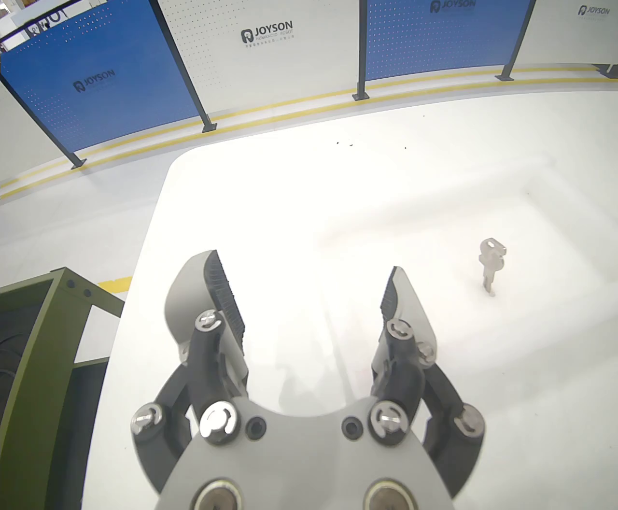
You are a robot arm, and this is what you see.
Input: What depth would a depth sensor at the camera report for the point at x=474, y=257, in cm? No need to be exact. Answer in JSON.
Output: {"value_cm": 20}
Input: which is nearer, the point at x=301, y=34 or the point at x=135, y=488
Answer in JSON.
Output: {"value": "point at x=135, y=488"}
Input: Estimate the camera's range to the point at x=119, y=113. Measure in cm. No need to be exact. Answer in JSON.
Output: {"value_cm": 197}
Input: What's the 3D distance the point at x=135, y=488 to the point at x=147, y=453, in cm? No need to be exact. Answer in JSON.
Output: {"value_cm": 15}
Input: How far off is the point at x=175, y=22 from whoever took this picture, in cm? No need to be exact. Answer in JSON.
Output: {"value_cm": 150}
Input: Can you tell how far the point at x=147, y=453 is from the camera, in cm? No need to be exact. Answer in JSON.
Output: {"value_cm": 6}
